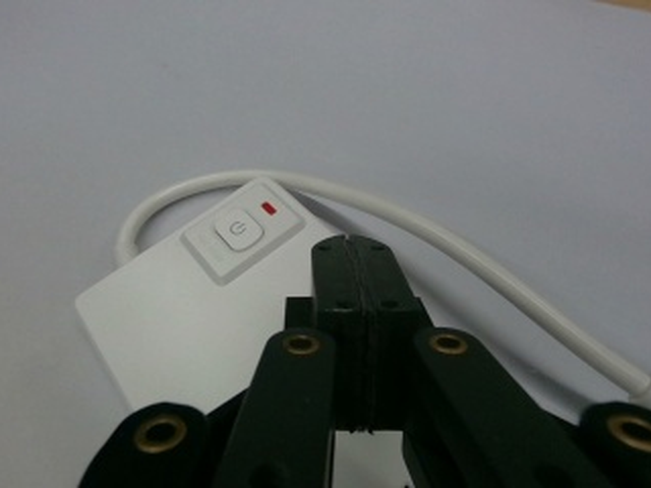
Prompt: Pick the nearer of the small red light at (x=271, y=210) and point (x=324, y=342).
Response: Point (x=324, y=342)

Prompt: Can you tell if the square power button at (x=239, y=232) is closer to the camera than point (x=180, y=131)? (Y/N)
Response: Y

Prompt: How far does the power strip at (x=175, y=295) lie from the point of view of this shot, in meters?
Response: 0.148 m

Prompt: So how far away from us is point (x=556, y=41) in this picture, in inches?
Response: 10.1 in

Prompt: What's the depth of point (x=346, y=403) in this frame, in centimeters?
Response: 8.1 cm

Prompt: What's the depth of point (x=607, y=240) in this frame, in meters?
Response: 0.180 m

